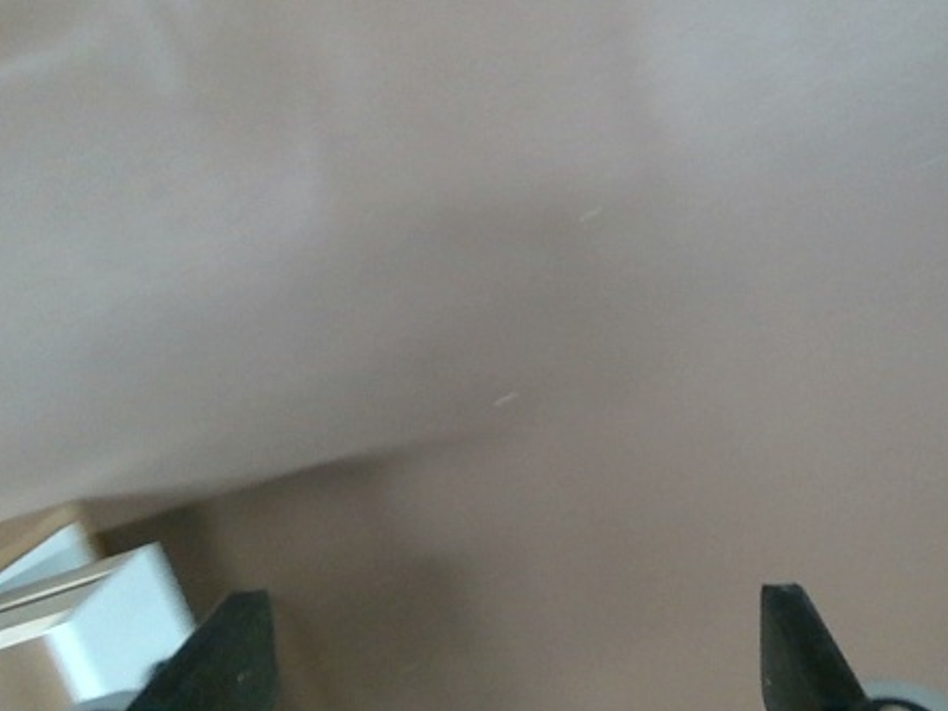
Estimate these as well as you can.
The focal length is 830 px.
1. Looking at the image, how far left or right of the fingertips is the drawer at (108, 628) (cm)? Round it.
23 centimeters to the left
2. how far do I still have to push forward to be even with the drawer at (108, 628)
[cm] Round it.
25 centimeters
